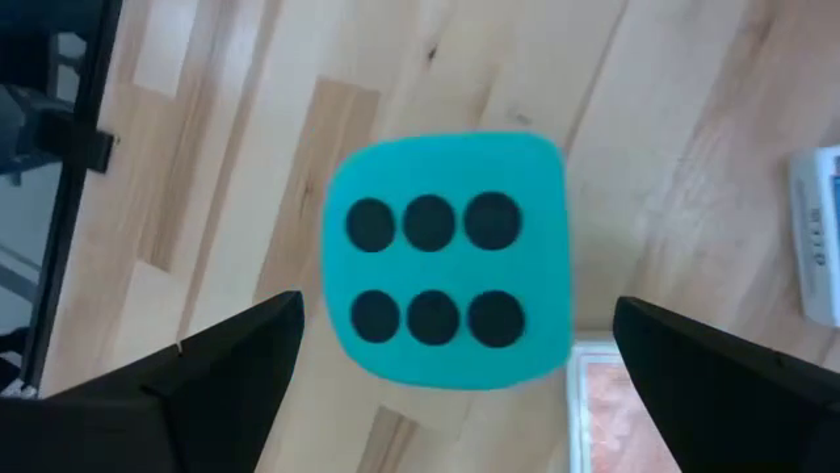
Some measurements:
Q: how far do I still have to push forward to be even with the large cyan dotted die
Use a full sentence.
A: The gripper's remaining advance to be level with the large cyan dotted die is 1.3 cm.
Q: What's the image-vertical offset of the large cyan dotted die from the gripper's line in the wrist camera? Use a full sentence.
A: In the end effector frame, the vertical misalignment between the approach axis and the large cyan dotted die is 0.6 cm up.
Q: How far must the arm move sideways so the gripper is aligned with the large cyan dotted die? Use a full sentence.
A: The arm's lateral step to align the jaws with the large cyan dotted die is 0.3 cm to the left.
